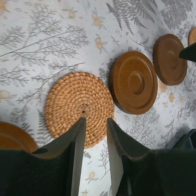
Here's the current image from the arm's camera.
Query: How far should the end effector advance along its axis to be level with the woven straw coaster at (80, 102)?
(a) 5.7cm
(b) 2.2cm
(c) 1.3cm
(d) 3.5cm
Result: a
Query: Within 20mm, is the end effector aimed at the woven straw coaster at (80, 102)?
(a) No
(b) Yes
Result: a
